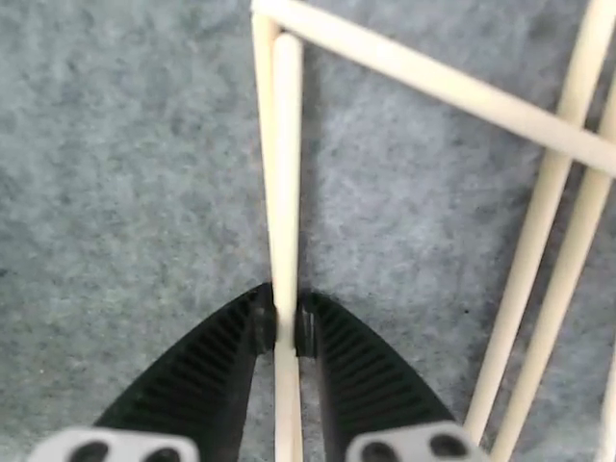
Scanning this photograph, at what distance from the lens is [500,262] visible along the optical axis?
5.17 inches

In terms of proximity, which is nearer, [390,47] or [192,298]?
[390,47]

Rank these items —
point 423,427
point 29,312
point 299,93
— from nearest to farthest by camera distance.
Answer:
point 423,427
point 299,93
point 29,312

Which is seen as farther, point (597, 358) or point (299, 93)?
point (597, 358)

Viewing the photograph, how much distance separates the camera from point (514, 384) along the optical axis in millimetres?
153

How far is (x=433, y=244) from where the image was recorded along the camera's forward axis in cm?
12.8

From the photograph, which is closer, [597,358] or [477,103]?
[477,103]

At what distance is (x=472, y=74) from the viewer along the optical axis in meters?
0.104

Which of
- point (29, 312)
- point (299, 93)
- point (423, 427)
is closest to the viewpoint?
point (423, 427)

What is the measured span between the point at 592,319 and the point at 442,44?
0.099m

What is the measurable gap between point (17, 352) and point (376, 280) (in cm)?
12.5

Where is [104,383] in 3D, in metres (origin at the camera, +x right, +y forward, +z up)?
(-0.072, 0.157, -0.056)

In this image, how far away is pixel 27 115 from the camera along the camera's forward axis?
112 millimetres

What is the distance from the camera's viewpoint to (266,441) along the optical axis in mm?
170

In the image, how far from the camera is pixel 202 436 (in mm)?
81

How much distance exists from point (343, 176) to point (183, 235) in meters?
0.050

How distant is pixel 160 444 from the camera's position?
0.240ft

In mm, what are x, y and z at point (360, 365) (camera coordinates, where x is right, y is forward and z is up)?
(13, 99, -31)

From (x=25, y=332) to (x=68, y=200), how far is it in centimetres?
5.5

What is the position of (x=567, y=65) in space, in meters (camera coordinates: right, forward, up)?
(0.063, 0.104, 0.038)

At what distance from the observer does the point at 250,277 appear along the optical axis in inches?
5.37

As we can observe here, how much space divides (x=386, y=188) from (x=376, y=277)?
0.096 ft

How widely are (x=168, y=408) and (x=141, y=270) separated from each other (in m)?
0.060
